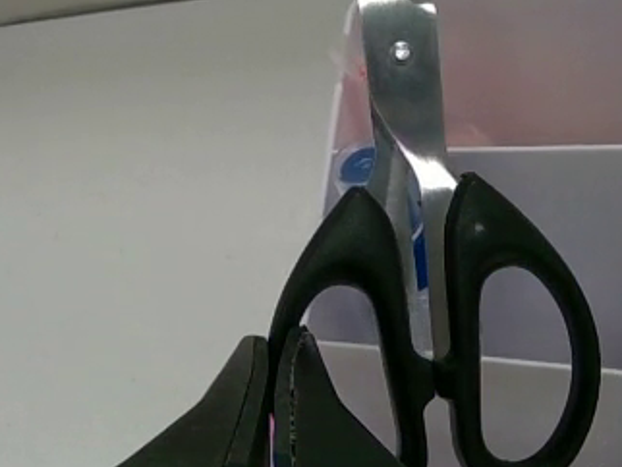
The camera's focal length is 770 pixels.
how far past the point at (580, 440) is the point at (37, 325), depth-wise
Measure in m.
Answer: Estimated 0.239 metres.
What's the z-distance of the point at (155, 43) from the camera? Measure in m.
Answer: Its depth is about 0.545 metres.
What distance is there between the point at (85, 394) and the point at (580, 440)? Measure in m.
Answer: They're about 0.252 metres apart.
